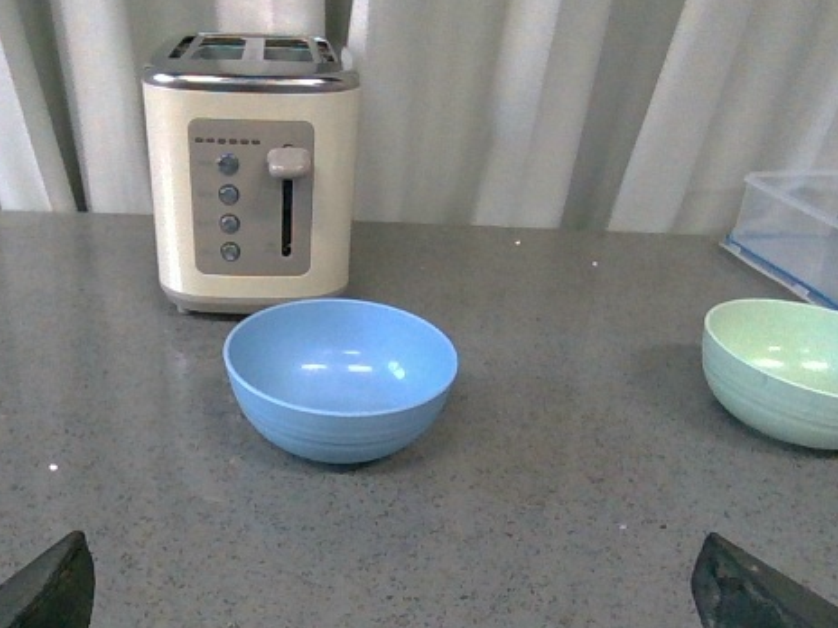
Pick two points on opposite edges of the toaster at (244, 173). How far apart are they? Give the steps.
Actual size ≈ 14.2 cm
Edge pixels: (152, 173), (353, 173)
Apparent size = 353 - 152 = 201 px
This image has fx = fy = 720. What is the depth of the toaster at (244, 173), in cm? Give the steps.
Distance from the camera = focal length × actual size / apparent size = 720 × 14.2 / 201 = 50.9 cm
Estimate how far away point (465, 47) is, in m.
0.707
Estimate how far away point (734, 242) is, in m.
0.756
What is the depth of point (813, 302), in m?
0.642
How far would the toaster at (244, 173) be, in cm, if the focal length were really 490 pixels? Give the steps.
Distance from the camera = focal length × actual size / apparent size = 490 × 14.2 / 201 = 34.6 cm
